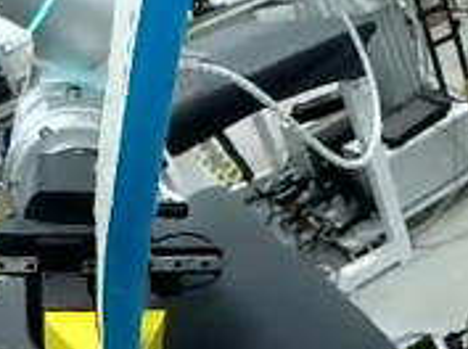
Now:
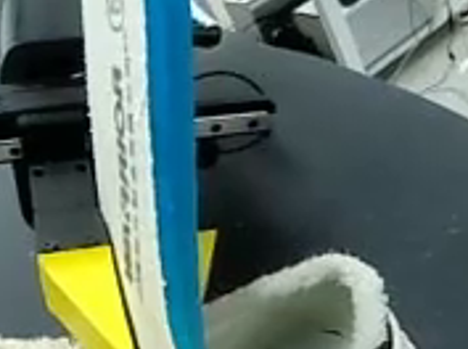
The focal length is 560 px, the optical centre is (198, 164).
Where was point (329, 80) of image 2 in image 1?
[304, 290]
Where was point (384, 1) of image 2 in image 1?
[428, 146]
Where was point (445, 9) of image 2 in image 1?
out of view
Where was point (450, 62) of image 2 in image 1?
out of view
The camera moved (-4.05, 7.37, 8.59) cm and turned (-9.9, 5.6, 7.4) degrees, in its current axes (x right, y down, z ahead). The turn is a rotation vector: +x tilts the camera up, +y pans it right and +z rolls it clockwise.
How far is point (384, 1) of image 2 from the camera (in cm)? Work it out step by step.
Match in image 1: (428, 146)
Lens distortion: too large to triangulate
Depth: about 165.2 cm
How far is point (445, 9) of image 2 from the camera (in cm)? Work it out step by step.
Match in image 1: out of view, so can't triangulate
Depth: about 176.3 cm
